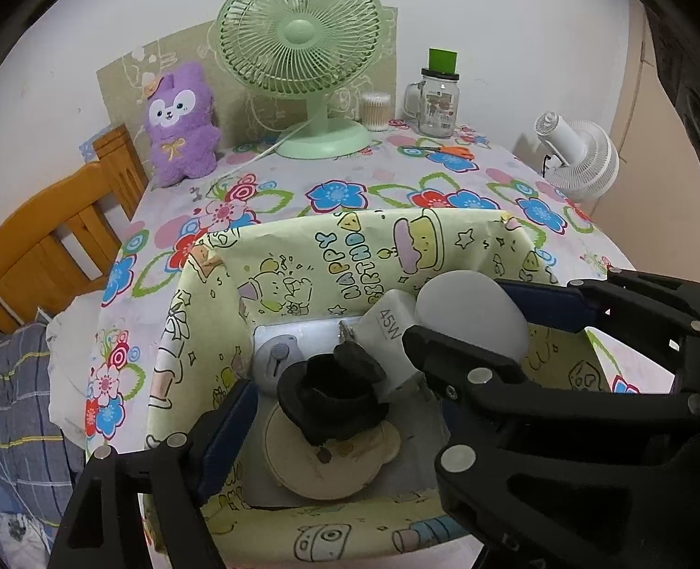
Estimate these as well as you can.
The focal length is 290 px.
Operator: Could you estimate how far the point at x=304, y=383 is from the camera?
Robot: Roughly 138 millimeters
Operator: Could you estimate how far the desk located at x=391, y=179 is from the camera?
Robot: Roughly 369 millimeters
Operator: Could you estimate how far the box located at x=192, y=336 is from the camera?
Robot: Roughly 119 millimeters
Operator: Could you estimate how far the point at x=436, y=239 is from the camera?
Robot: Roughly 163 millimeters
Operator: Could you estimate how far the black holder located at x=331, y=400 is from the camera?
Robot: Roughly 130 millimeters
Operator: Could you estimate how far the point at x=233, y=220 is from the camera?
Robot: Roughly 319 millimeters
